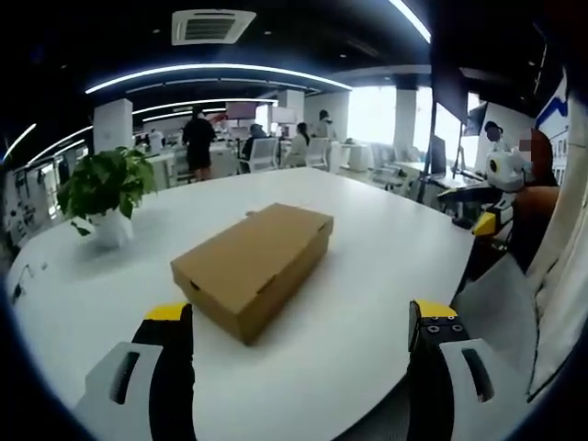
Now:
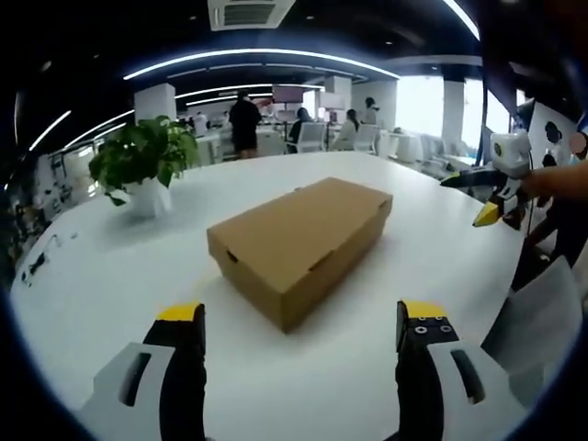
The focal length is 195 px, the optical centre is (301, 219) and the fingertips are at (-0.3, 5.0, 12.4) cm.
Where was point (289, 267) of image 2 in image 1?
[242, 290]
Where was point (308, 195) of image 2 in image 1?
[257, 222]
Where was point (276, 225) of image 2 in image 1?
[228, 255]
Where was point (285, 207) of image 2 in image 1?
[237, 234]
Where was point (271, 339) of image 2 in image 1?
[234, 351]
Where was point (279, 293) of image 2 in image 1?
[235, 314]
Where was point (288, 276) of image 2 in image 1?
[241, 298]
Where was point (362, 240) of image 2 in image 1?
[305, 260]
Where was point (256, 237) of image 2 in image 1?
[213, 267]
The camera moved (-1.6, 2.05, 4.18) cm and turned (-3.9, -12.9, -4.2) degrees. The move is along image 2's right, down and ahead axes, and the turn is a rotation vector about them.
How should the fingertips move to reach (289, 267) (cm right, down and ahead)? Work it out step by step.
Same point in image 1: (242, 290)
Lens distortion: small
Corrected for the turn = (242, 290) rotated by (3.9, 12.9, 4.2) degrees = (284, 270)
Disparity in x = 284 − 289 = -5 px, too small to triangulate
Estimated depth ≈ 19.0 cm
Right of the camera = (x − centre x) × depth ÷ focal length = (289 − 301) × 19.0 ÷ 195 = -1.2 cm
Down from the camera = (y − centre y) × depth ÷ focal length = (267 − 219) × 19.0 ÷ 195 = 4.7 cm
From the fingertips = (right, down, depth) − fingertips = (-1.2, 4.7, 19.0) − (-0.3, 5.0, 12.4) = (-0.9, -0.3, 6.6) cm
Would closing now pinch that exact spot? no
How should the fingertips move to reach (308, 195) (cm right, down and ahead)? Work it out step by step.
Same point in image 1: (257, 222)
Lens distortion: too large to triangulate
Estimated depth ≈ 34.4 cm
Right of the camera = (x − centre x) × depth ÷ focal length = (308 − 301) × 34.4 ÷ 195 = 1.2 cm
Down from the camera = (y − centre y) × depth ÷ focal length = (195 − 219) × 34.4 ÷ 195 = -4.2 cm
From the fingertips = (right, down, depth) − fingertips = (1.2, -4.2, 34.4) − (-0.3, 5.0, 12.4) = (1.5, -9.2, 22.0) cm
Would closing now pinch that exact spot? no
